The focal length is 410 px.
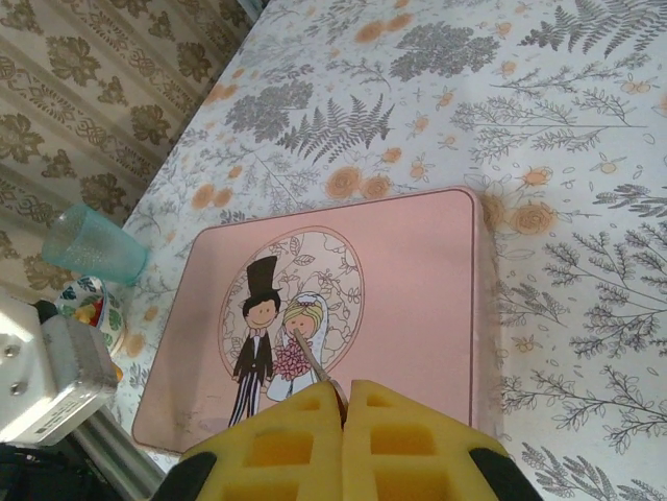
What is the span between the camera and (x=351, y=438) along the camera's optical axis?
0.221 feet

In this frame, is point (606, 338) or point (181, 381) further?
point (181, 381)

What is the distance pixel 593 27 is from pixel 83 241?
0.56 m

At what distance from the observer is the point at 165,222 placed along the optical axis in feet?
1.82

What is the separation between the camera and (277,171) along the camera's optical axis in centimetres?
48.6

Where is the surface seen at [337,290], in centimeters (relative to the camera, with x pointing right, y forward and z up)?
(0.0, 25.9, -2.6)

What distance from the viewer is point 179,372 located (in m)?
0.29

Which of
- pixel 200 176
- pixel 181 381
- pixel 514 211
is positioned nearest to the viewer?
pixel 181 381

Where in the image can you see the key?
(315, 363)

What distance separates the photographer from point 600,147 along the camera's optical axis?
308mm

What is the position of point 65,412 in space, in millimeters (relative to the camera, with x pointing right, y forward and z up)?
(-114, 169, -68)

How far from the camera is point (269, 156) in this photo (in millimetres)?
508

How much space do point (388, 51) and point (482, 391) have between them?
424 mm

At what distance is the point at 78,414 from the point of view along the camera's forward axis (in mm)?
174

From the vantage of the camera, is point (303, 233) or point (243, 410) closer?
point (243, 410)

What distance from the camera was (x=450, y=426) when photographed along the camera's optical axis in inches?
2.78

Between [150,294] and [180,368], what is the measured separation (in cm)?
23.5

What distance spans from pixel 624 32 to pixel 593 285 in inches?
9.21
